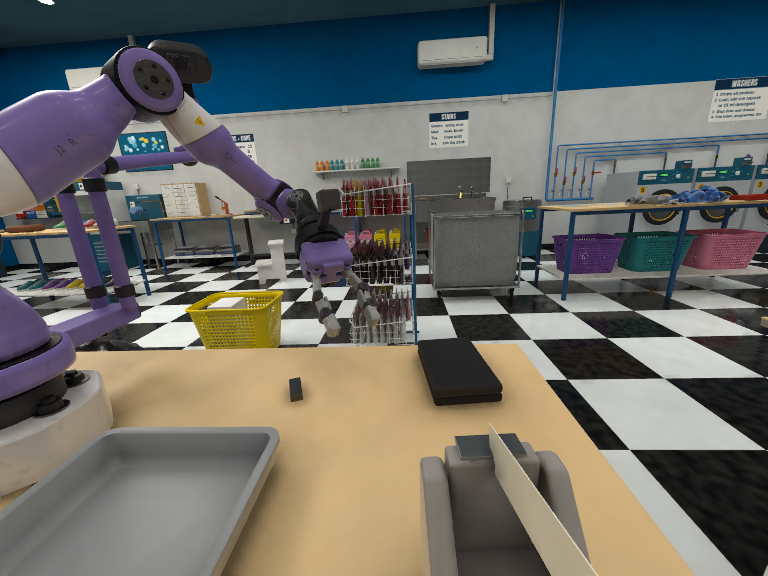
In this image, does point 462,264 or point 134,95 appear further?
point 462,264

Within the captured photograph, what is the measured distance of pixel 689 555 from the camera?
0.904m

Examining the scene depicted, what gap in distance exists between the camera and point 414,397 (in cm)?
36.7

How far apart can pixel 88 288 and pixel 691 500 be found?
1.696m

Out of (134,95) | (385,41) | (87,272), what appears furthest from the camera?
(385,41)

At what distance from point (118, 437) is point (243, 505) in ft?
0.536

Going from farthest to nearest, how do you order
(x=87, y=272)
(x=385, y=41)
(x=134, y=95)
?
(x=385, y=41) → (x=87, y=272) → (x=134, y=95)

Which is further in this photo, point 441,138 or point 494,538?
point 441,138

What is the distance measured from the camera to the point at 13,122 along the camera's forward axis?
27.2 cm

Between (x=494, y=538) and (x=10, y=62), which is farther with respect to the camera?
(x=10, y=62)

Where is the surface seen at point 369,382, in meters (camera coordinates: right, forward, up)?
(-0.018, 0.401, -0.118)

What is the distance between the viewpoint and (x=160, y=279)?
461.3 centimetres

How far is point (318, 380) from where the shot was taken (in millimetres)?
411

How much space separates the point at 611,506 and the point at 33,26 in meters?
7.540

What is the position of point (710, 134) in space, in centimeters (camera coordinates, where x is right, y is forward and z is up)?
(485.8, 478.7, 228.4)

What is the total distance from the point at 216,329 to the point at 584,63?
585.9 centimetres

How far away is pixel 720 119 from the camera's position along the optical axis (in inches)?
185.88

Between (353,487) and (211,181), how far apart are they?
616.9 centimetres

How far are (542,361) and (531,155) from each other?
4166 mm

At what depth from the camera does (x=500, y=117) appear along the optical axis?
4.874m

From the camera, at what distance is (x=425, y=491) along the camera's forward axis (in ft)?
0.494

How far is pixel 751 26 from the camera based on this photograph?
439.6cm

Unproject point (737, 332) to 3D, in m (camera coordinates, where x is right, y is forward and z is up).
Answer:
(2.401, 2.186, -0.302)
